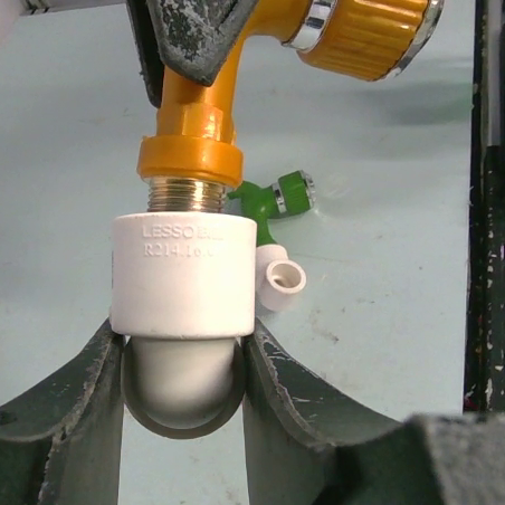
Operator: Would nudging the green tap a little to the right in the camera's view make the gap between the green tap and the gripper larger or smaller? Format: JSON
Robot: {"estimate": "larger"}
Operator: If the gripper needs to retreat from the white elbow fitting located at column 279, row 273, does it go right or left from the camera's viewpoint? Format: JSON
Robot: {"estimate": "left"}
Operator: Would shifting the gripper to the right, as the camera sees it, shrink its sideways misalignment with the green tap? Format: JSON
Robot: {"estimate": "yes"}
